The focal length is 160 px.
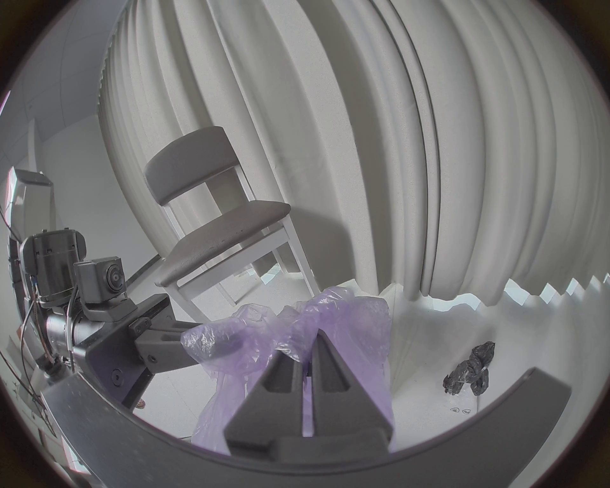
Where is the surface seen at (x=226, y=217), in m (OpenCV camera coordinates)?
(-0.274, -0.094, 0.530)

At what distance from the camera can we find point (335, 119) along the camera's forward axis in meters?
0.327

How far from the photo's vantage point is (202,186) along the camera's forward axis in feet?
2.266

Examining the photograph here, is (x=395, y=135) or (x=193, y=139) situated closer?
(x=395, y=135)

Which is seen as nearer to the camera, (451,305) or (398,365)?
(398,365)

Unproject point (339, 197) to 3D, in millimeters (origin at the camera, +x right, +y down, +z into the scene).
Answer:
(107, -148, 499)

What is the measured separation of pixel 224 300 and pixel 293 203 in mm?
753

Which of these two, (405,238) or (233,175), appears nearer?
(405,238)

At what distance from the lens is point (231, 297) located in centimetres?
80.2

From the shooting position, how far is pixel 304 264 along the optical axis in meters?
0.493

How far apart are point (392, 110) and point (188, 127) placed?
76.6 centimetres

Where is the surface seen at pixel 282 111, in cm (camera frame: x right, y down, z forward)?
(-6.2, -36.1, 36.6)

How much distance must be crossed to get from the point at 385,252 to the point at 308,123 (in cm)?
45.2

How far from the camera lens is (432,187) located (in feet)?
0.976

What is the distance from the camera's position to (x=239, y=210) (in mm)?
553

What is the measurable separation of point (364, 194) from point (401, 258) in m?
0.272

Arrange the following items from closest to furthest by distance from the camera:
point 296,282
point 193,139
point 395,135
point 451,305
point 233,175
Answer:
point 395,135
point 451,305
point 193,139
point 233,175
point 296,282

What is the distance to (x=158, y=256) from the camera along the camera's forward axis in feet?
7.196

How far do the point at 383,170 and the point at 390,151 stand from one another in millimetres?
53

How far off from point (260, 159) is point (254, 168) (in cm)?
4.4

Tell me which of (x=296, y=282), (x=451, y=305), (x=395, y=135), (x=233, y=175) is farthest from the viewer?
(x=296, y=282)

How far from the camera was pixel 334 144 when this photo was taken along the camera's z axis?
0.383 meters

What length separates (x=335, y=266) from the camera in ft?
2.088
